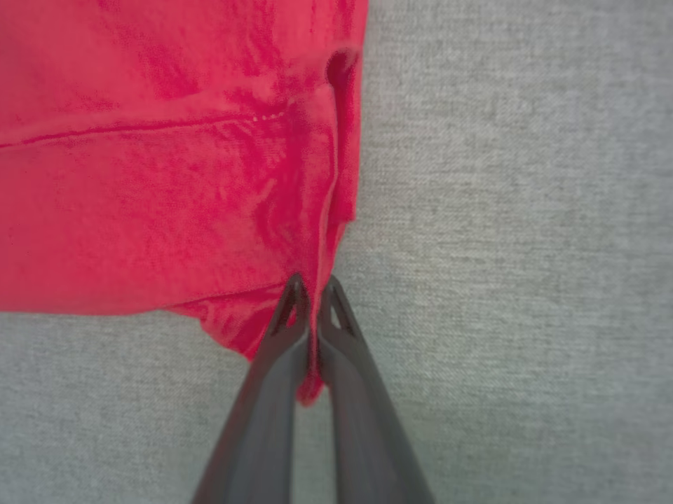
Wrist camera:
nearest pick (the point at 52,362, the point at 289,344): The point at 289,344.
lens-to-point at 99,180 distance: 10.1 cm.
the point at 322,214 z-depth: 9.5 cm.
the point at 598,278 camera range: 10.1 cm.
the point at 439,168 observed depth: 10.1 cm.
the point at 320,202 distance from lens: 9.5 cm.
